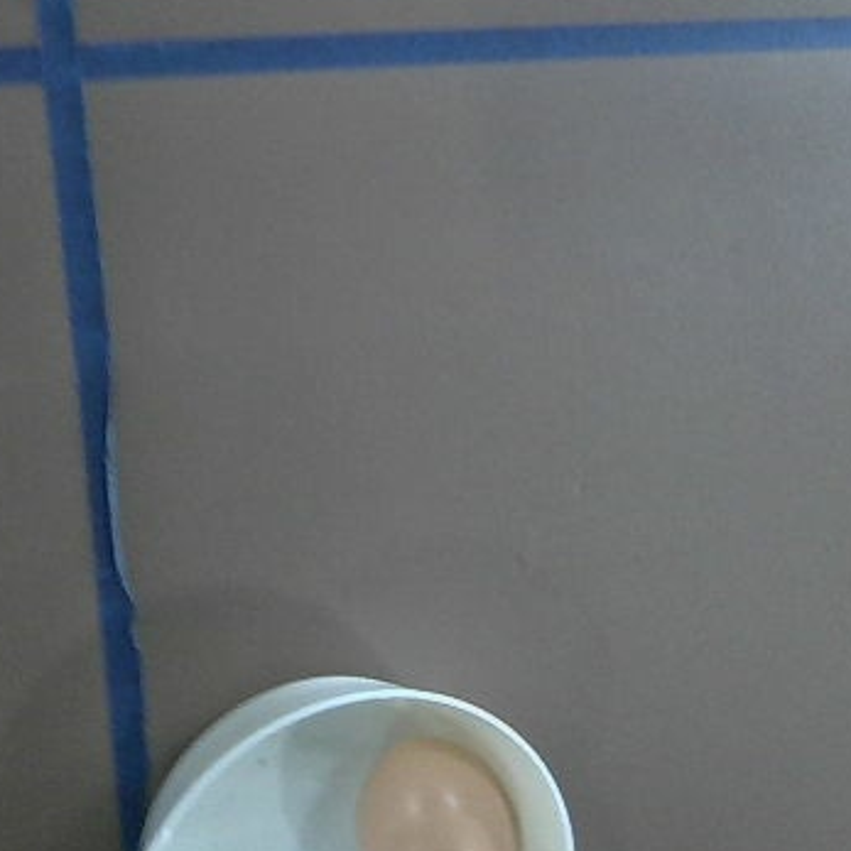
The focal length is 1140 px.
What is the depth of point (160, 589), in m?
0.292
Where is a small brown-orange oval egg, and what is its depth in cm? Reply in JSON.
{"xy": [440, 830], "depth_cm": 30.0}
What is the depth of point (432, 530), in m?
0.314
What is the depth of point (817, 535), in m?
0.355
